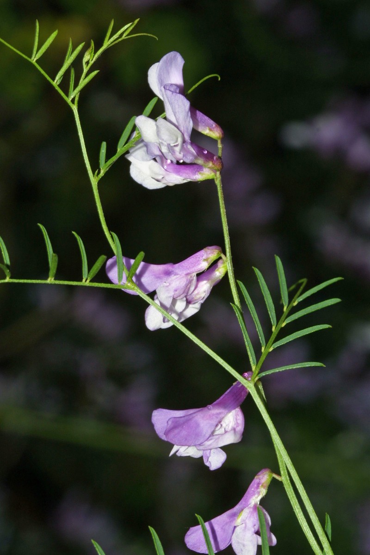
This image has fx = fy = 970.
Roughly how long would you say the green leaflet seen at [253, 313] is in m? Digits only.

0.010

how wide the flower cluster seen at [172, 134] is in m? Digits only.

0.012

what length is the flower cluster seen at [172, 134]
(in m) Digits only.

0.019

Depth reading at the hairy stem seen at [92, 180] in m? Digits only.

0.136

